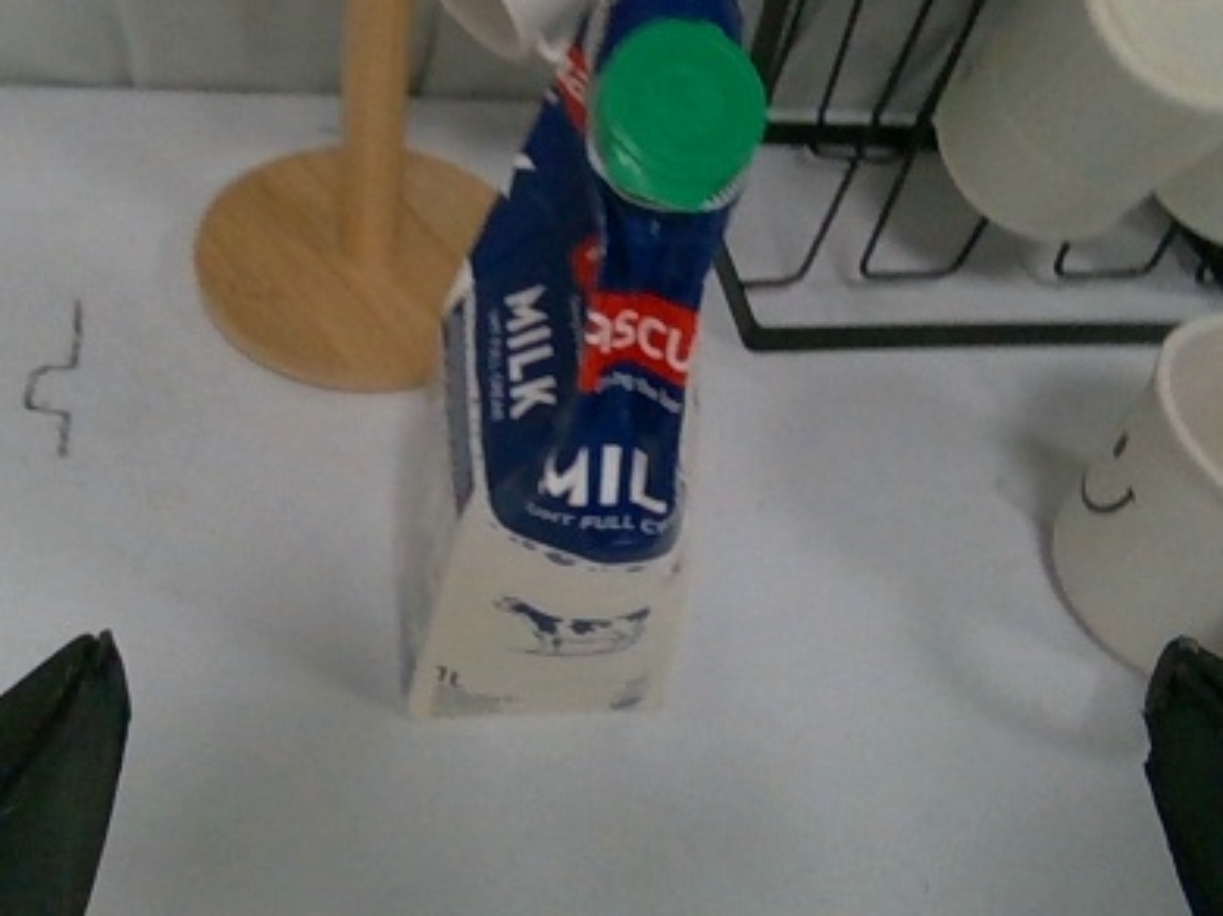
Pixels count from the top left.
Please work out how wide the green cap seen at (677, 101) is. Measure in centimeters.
Around 3.0 cm across.

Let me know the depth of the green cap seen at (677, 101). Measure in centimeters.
It's roughly 21.6 cm from the lens.

